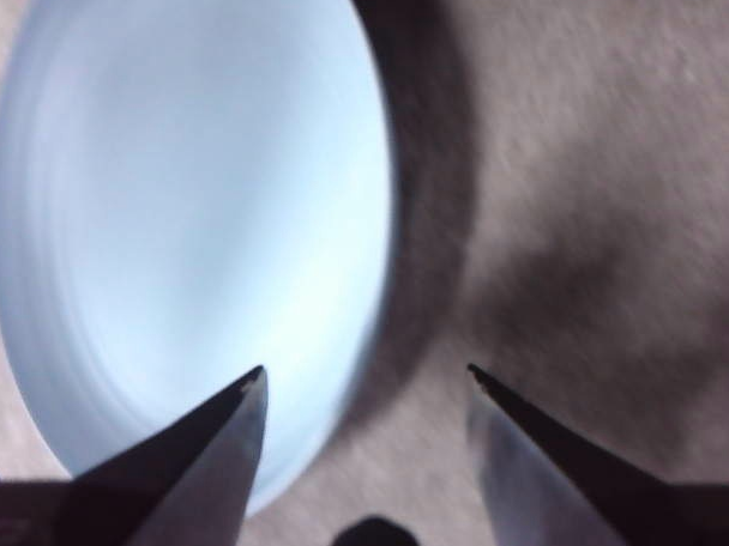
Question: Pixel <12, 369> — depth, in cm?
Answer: 22.8 centimetres

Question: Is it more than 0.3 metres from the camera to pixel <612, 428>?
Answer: Nope

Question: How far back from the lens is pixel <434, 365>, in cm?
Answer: 15.3 centimetres

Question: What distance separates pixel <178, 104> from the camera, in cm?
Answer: 20.6 centimetres

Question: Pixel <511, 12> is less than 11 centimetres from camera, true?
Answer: Nope

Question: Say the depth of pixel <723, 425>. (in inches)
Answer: 4.5 inches

